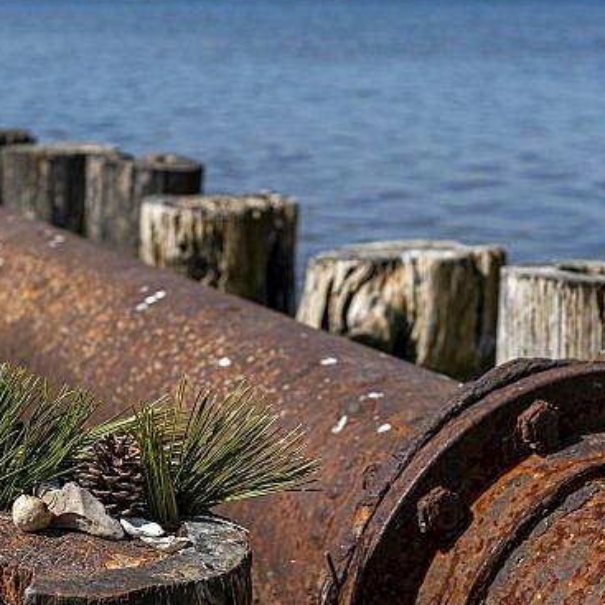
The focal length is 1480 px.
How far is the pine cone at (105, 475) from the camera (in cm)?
243.2
